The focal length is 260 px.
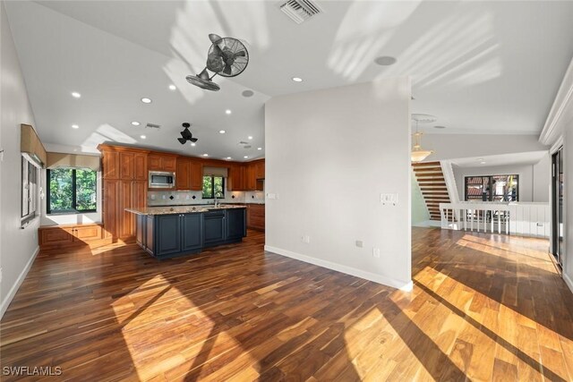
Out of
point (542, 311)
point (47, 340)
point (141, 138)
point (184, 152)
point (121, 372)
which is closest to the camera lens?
point (121, 372)

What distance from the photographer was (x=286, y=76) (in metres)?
3.81

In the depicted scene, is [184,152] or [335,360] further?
[184,152]

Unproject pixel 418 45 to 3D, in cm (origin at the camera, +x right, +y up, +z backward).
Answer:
(135, 150, -262)

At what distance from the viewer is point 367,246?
3.75m

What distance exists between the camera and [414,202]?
980 centimetres

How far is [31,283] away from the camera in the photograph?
352 centimetres

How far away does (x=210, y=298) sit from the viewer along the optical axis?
304cm

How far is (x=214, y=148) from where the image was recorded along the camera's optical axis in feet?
25.1

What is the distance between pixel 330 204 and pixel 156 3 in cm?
332

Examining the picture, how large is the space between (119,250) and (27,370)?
4.08 m

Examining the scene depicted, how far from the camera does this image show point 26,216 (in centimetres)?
396

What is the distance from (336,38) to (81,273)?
4.87 metres

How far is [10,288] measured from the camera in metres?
2.88

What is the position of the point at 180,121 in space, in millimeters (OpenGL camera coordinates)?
(-2377, 1564, -5719)

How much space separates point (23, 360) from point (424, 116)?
638cm

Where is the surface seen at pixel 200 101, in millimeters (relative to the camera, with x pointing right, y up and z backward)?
(-1682, 1743, -4969)

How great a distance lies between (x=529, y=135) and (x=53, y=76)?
952cm

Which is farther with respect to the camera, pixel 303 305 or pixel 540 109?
pixel 540 109

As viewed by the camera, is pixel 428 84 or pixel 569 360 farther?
pixel 428 84

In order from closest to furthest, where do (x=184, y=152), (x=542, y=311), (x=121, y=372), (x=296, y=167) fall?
1. (x=121, y=372)
2. (x=542, y=311)
3. (x=296, y=167)
4. (x=184, y=152)

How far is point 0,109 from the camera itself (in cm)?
230

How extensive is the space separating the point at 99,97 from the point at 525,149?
9152mm
